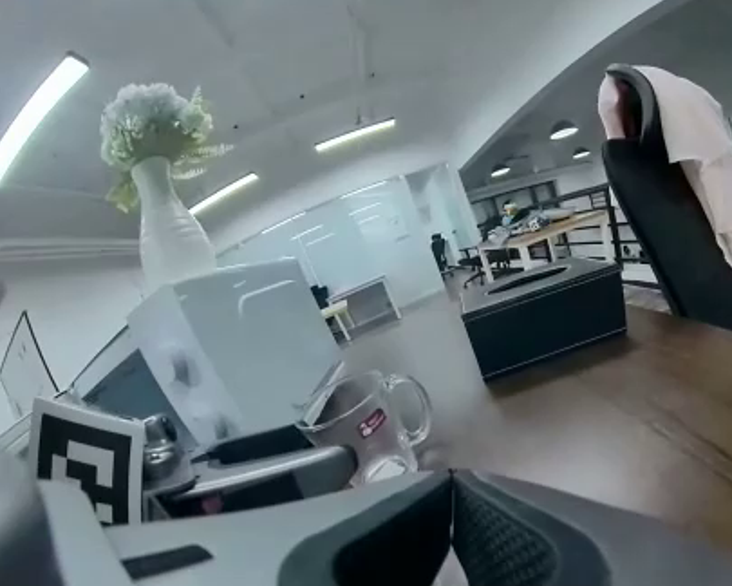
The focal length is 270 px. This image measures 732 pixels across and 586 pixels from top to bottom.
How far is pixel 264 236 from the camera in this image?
16.886 feet

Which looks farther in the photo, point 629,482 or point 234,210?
point 234,210

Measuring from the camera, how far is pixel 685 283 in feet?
0.716

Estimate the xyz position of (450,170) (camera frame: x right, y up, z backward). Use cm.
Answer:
(149.9, 238.6, -494.0)

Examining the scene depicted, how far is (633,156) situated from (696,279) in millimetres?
217

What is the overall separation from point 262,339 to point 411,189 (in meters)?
5.411

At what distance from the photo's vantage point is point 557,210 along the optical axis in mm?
1993

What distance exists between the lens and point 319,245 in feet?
16.937

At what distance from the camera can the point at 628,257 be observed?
204.4 cm

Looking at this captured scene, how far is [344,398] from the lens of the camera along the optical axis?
243 mm

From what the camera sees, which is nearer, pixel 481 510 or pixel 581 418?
pixel 481 510

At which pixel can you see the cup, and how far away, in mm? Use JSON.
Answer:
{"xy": [367, 420], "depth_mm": 192}

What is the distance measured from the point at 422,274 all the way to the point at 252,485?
5.225 m

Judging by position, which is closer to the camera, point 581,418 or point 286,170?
point 581,418

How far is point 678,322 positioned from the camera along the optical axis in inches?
7.61

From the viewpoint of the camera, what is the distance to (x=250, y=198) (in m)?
5.080

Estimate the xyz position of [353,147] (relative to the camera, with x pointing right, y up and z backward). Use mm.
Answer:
(-332, 2661, -4976)

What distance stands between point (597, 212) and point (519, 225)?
0.830m
